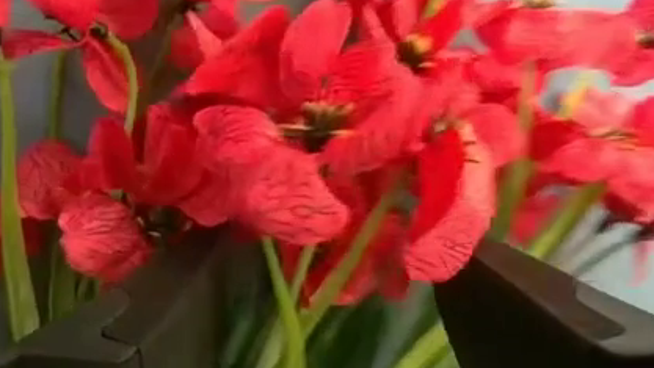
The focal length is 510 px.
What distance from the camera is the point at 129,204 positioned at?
0.281 feet

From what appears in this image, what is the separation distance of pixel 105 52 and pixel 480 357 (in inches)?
3.29

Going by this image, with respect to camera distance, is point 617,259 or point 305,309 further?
point 617,259

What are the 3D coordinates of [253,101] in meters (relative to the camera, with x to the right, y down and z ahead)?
(-0.012, -0.014, 0.083)

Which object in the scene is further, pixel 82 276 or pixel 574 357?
pixel 82 276

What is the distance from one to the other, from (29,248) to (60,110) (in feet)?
0.098

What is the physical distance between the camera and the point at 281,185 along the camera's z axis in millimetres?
72

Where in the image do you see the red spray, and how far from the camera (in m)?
(264, 177), 0.072 m

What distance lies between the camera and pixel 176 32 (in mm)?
90

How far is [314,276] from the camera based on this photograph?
0.093m

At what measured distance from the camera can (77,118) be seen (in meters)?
0.105

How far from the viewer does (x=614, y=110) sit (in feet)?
0.383

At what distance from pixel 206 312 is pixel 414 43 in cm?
5.7

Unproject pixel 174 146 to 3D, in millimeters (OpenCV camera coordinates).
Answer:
(-25, -6, 81)

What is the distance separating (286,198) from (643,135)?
0.279 feet

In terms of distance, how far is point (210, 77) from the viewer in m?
0.082

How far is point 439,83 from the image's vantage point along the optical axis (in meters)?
0.086
